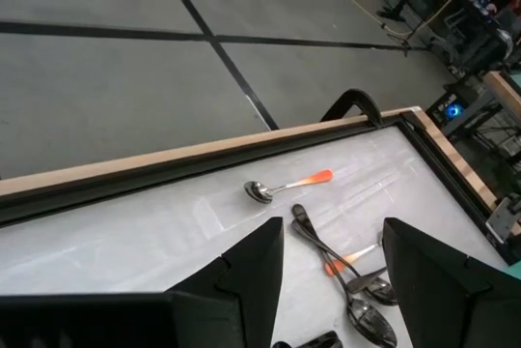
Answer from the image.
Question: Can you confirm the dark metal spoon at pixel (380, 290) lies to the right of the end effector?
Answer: yes

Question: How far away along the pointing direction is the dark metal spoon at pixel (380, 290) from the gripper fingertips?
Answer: The dark metal spoon at pixel (380, 290) is 9.1 in ahead.

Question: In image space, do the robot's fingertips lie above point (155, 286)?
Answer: Yes.

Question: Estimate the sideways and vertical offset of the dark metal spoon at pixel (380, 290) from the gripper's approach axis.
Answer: The in-plane displacement from the gripper axis to the dark metal spoon at pixel (380, 290) amounts to 3.4 in to the right and 8.6 in down.

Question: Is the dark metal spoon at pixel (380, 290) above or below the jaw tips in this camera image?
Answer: The dark metal spoon at pixel (380, 290) appears below the jaw tips in the camera image.

